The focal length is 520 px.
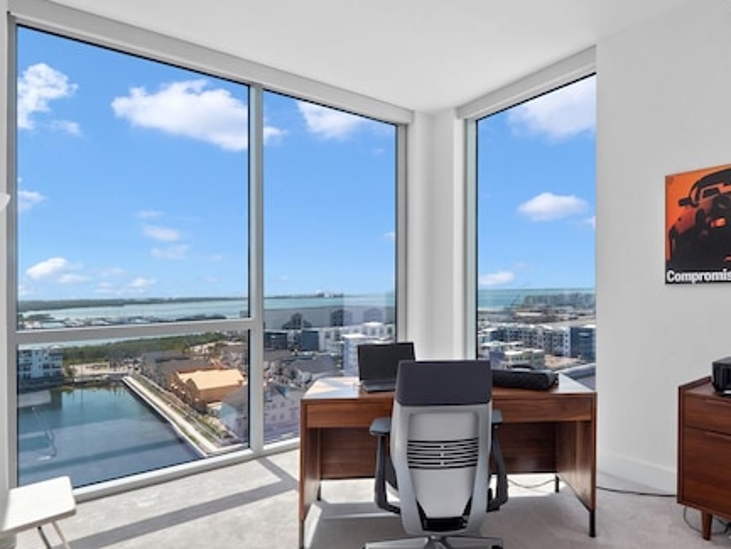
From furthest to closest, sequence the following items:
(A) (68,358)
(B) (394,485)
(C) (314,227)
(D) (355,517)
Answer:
(C) (314,227)
(A) (68,358)
(D) (355,517)
(B) (394,485)

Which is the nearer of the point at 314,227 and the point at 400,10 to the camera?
the point at 400,10

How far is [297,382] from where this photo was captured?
4.58m

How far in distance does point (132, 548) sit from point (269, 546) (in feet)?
2.32

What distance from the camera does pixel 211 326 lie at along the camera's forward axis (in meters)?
4.07

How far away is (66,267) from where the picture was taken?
3.62 meters

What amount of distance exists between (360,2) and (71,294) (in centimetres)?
263

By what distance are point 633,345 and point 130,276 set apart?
11.5 ft

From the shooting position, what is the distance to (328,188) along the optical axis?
15.8ft

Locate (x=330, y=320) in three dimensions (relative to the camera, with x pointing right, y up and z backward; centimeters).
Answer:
(-31, -42, -487)

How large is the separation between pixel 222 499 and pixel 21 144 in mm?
2535

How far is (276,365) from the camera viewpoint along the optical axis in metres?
4.42

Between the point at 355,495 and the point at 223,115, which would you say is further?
the point at 223,115

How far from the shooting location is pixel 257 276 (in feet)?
14.1

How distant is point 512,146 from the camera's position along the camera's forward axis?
4709 millimetres

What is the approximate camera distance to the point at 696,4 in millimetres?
3035

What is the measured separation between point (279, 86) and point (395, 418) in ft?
10.2

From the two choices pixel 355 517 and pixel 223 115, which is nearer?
pixel 355 517

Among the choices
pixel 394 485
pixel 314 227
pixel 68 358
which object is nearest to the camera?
pixel 394 485

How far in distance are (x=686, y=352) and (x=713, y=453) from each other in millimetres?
809

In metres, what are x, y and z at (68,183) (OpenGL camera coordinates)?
(-1.91, 0.59, -3.65)

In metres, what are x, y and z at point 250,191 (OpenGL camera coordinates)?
(-0.90, 0.66, -4.32)

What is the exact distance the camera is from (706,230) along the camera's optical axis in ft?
9.69
